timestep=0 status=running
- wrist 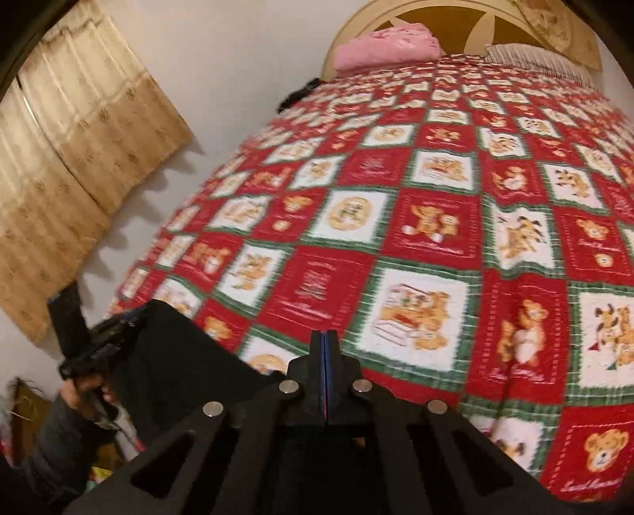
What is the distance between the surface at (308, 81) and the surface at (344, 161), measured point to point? The distance is about 1716 mm.
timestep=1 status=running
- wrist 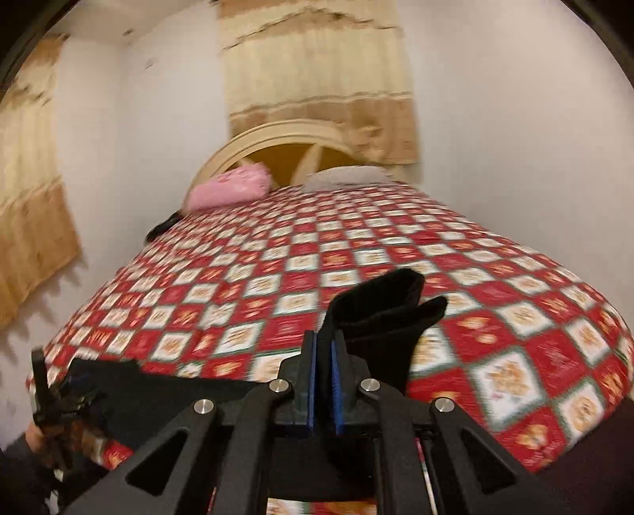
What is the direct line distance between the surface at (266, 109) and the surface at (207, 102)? About 541 mm apart.
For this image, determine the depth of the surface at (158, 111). 1473 mm or so.
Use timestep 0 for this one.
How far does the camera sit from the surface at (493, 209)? Roughly 183 mm from the viewpoint.
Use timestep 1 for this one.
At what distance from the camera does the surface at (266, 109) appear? Roughly 1549 mm from the viewpoint.
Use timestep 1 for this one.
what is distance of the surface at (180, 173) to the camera I'd estimate 1776 mm.
